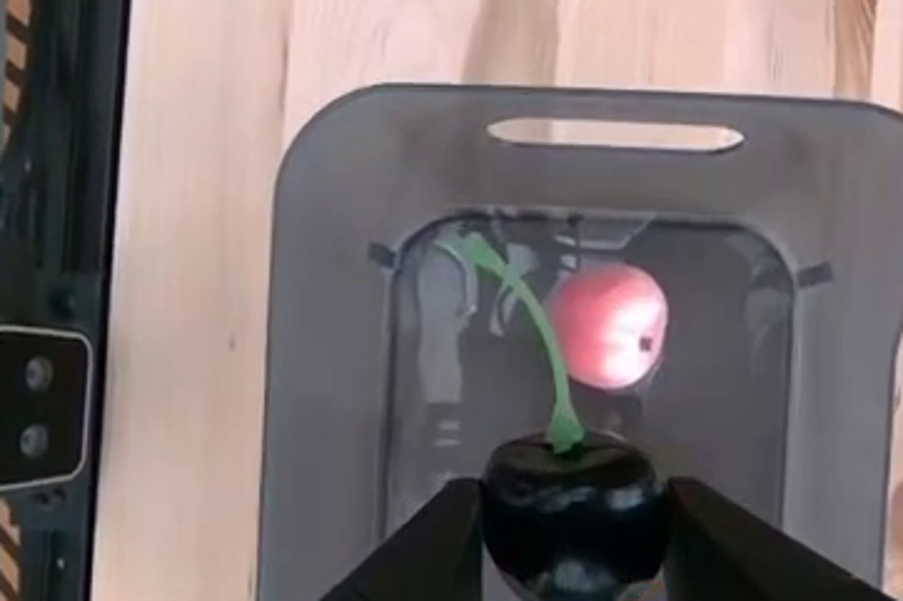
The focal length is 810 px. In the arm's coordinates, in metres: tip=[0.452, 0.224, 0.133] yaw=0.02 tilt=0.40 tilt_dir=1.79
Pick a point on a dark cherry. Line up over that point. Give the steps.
Dark cherry: pixel (574, 522)
Where the gripper would land: (585, 512)
Offset right in the picture ≈ -0.001 m
Offset up in the picture ≈ 0.001 m
Picture right, in the arm's axes = (cos(yaw), sin(yaw)) = (cos(0.02), sin(0.02)) = (1.000, 0.020)
Picture up, in the arm's axes = (-sin(yaw), cos(yaw)) = (-0.020, 1.000)
Move = offset right · picture right + offset up · picture up = -0.001 · (1.000, 0.020) + 0.001 · (-0.020, 1.000) = (-0.001, 0.001) m
Goal = tip + move = (0.452, 0.224) + (-0.001, 0.001) = (0.451, 0.225) m
Distance to move = √((-0.001)² + 0.001²) = 0.001 m
Lined up before moving (within 0.02 m)? 0.001 < 0.02, so yes
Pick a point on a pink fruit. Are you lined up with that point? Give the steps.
Pink fruit: pixel (609, 325)
Where the gripper would land: (585, 512)
Offset right in the picture ≈ 0.008 m
Offset up in the picture ≈ 0.036 m
Picture right, in the arm's axes = (cos(yaw), sin(yaw)) = (cos(0.02), sin(0.02)) = (1.000, 0.020)
Picture up, in the arm's axes = (-sin(yaw), cos(yaw)) = (-0.020, 1.000)
Move = offset right · picture right + offset up · picture up = 0.008 · (1.000, 0.020) + 0.036 · (-0.020, 1.000) = (0.007, 0.036) m
Goal = tip + move = (0.452, 0.224) + (0.007, 0.036) = (0.459, 0.260) m
Distance to move = √(0.007² + 0.036²) = 0.037 m
Lined up (within 0.02 m)? 0.037 ≥ 0.02, so no
